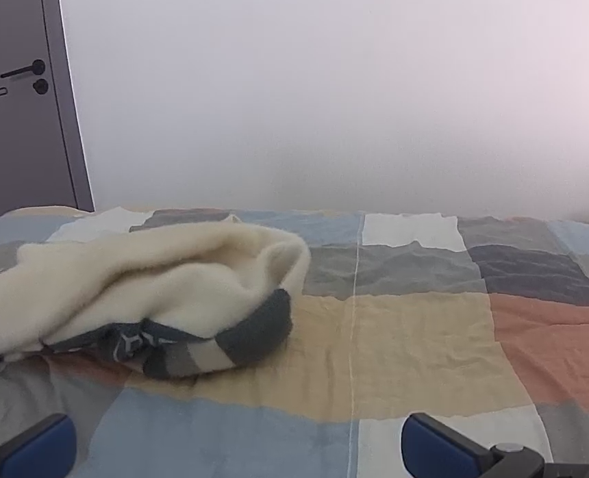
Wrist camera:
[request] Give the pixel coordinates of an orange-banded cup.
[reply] Orange-banded cup not visible
[request] If I drew a straight line from the bed @ (506, 353) to pixel (75, 344), how long would it be, in cm? Digits only.
[reply] 50.1
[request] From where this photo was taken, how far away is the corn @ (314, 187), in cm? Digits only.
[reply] No corn in this image
